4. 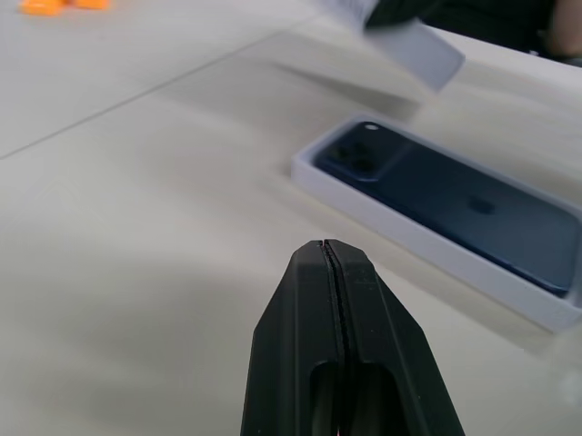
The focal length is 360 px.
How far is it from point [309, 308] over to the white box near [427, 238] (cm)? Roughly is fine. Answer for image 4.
about 14 cm
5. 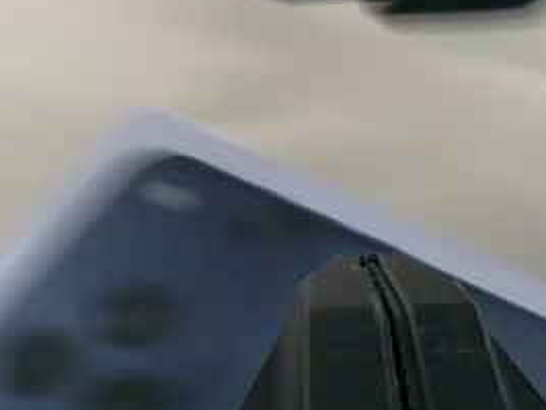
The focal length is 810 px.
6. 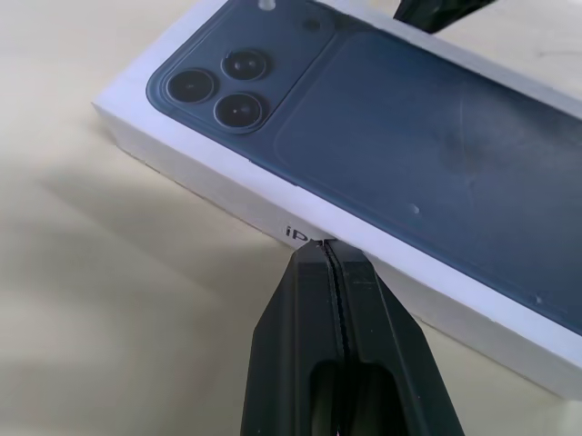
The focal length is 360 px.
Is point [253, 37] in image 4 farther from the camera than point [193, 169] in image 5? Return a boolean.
true
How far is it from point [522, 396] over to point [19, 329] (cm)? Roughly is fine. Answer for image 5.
about 12 cm
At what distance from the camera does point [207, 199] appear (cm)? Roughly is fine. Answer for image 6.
about 12 cm
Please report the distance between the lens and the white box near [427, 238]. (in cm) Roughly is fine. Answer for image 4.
about 19 cm
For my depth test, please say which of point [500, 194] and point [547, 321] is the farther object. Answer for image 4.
point [500, 194]
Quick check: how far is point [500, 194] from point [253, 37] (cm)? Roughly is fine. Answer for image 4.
about 29 cm
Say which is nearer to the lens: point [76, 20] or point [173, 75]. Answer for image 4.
point [173, 75]
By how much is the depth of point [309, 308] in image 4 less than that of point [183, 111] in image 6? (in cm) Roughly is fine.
4 cm
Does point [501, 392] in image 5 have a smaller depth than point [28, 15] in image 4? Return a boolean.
true
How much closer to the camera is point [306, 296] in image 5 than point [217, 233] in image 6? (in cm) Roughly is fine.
3 cm
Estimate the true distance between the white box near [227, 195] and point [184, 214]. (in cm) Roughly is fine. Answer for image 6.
about 2 cm
